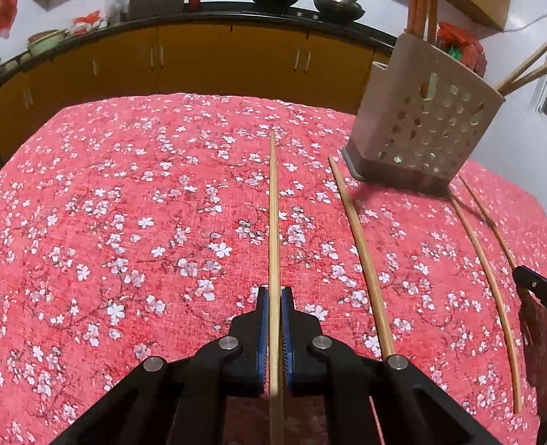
Between the beige perforated utensil holder at pixel x=421, y=134 and the wooden chopstick at pixel x=273, y=222, how far is it? Roughly is fine.
=> roughly 157 mm
Which is farther out, the wooden chopstick at pixel x=273, y=222 or the point at x=160, y=112?
=> The point at x=160, y=112 is further.
Relative to the camera, is the point at x=384, y=328 nearer than the beige perforated utensil holder at pixel x=421, y=134?
=> yes
the red floral tablecloth at pixel x=116, y=234 further than 270 mm from cam
=> no
